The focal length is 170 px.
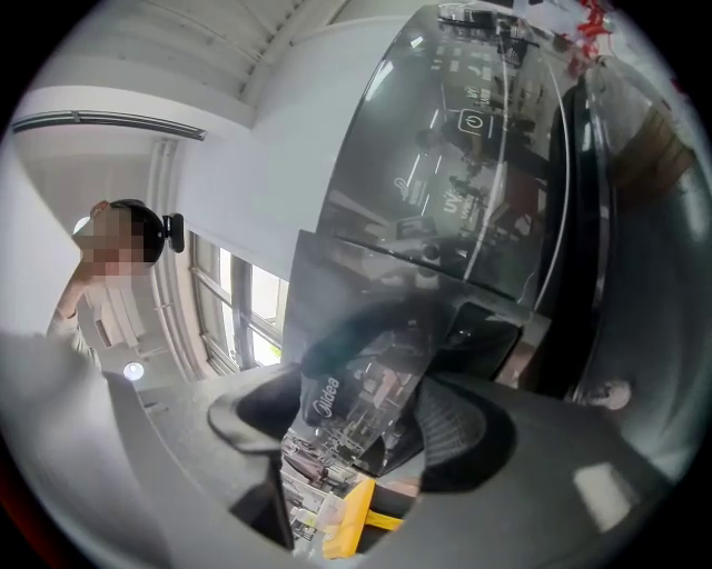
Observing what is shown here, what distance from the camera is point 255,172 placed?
106.9cm

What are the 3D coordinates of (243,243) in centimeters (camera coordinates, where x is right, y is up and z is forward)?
(-103.5, 38.7, 130.3)

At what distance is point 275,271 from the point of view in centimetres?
122.2

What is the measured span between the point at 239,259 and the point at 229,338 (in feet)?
5.931

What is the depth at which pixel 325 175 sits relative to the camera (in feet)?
2.932

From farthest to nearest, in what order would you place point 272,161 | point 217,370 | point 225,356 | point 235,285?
point 217,370
point 225,356
point 235,285
point 272,161

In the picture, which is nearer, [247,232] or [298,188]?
[298,188]

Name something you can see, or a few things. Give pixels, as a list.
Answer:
- control panel (480, 143)

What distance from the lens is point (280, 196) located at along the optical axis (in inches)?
40.89

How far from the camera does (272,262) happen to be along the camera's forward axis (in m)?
1.217

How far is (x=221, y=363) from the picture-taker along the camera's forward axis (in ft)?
10.800

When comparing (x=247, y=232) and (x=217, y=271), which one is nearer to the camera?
(x=247, y=232)

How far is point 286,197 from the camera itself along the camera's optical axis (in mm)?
1025

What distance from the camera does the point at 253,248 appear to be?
4.149 ft

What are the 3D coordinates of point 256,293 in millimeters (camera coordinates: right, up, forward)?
(-1292, -82, 1924)

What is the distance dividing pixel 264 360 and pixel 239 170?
8.212ft

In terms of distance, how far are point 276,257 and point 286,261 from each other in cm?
10.7

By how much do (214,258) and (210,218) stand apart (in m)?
1.015
